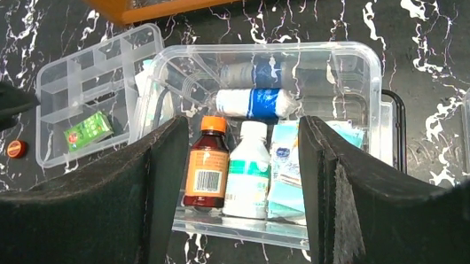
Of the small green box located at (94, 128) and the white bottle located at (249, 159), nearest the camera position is the white bottle.
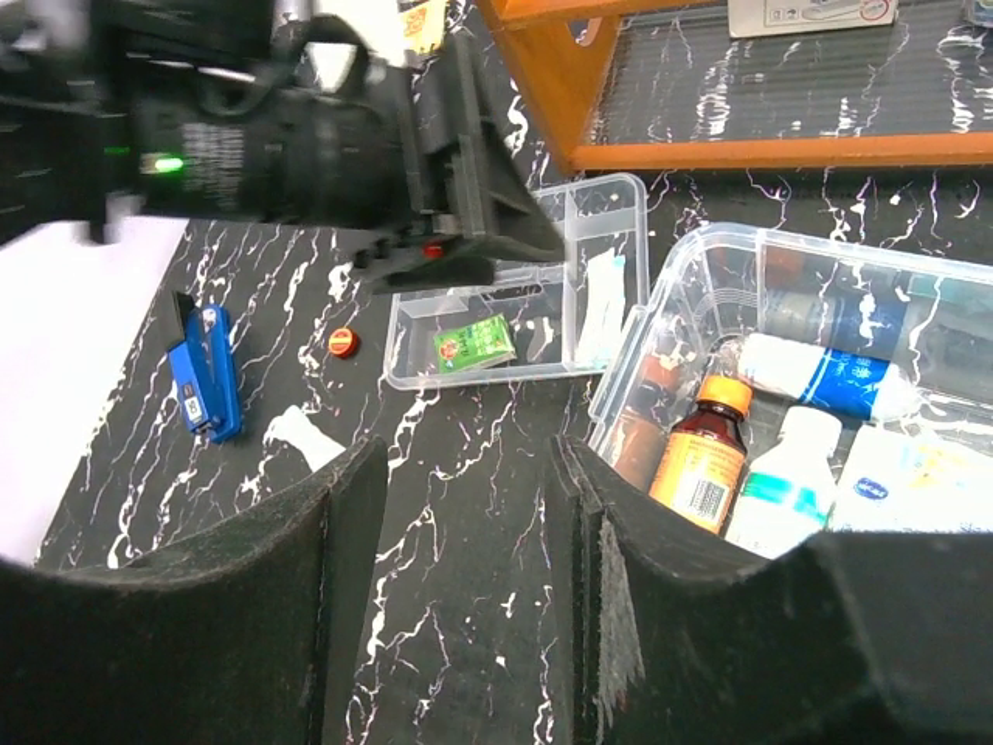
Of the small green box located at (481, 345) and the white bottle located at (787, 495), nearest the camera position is the white bottle.
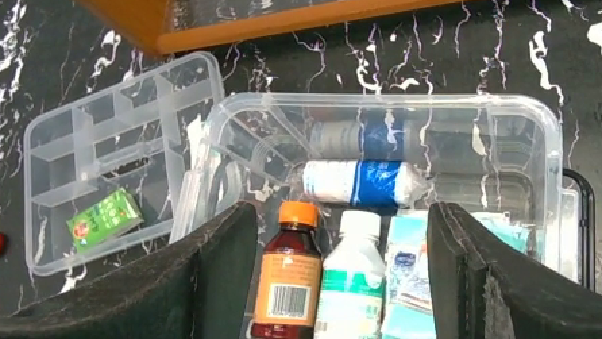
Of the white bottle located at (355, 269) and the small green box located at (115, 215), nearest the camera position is the white bottle.
